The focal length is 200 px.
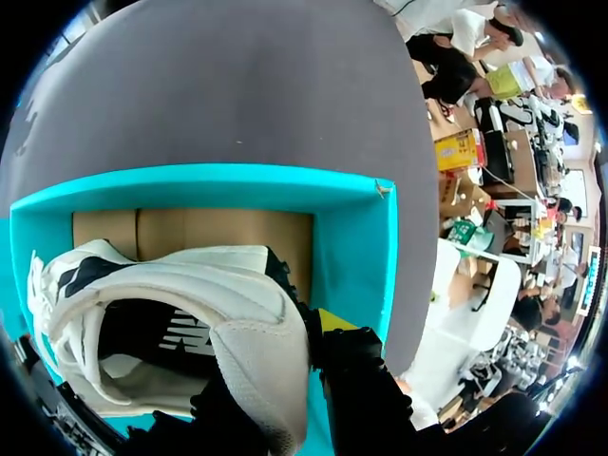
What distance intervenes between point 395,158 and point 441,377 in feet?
6.179

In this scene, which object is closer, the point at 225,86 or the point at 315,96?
the point at 225,86

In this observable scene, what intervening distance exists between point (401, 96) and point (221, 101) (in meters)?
0.296

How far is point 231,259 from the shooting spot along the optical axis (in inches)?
4.24

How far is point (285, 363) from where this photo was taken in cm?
6.3

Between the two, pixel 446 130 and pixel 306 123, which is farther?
pixel 446 130

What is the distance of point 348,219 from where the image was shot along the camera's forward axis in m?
0.149

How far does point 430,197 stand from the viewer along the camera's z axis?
0.287 metres

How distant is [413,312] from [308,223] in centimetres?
24.9

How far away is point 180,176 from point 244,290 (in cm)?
5.7

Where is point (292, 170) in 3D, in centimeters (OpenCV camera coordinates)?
(-0.5, -2.8, 8.8)

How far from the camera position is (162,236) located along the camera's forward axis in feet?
0.615

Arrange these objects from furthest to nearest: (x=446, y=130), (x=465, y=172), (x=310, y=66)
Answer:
(x=446, y=130) → (x=465, y=172) → (x=310, y=66)

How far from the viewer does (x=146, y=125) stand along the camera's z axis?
174 millimetres

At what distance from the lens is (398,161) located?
265 mm

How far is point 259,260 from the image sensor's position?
11.7cm

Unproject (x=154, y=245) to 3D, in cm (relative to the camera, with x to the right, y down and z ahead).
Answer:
(-16.9, 1.5, 18.5)
